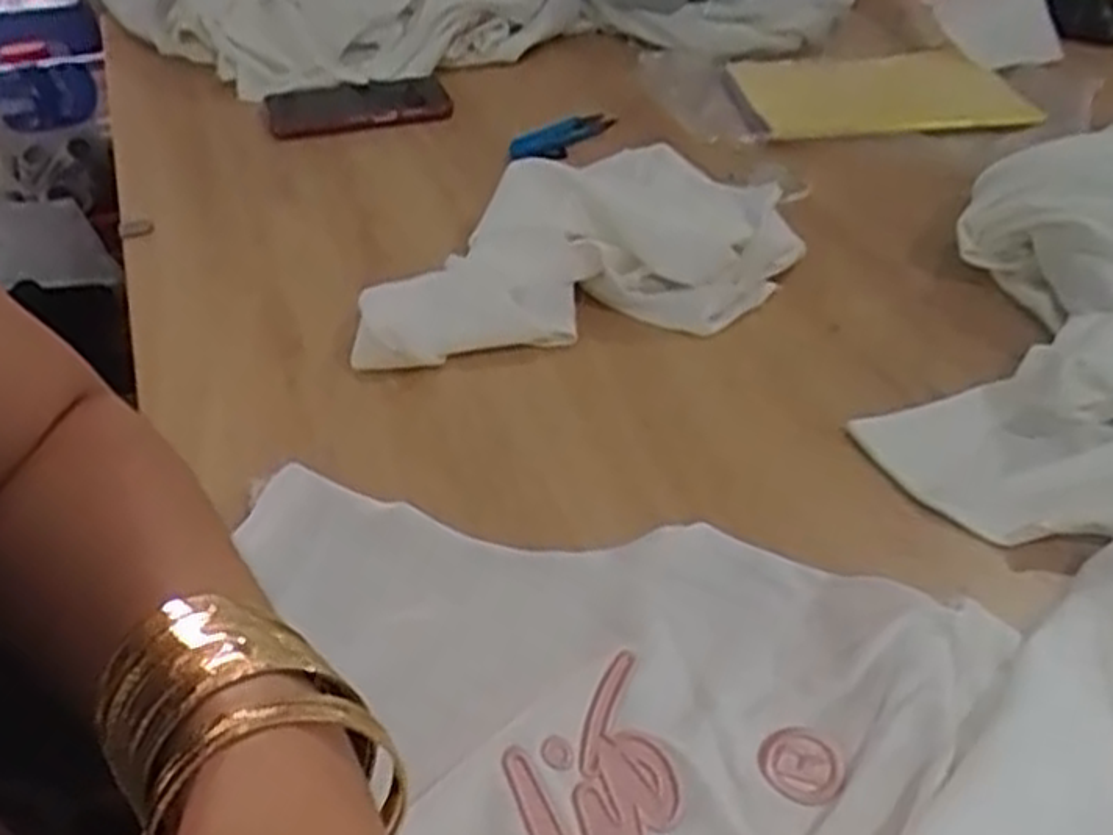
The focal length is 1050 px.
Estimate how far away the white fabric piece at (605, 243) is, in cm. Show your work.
Opposite edges: (359, 297), (806, 249)
Actual size ≈ 29.6 cm
Size in the image = √((806 − 359)² + (297 − 249)²) = 450 px
Distance = focal length × actual size / size in the image = 1050 × 29.6 / 450 = 69.1 cm
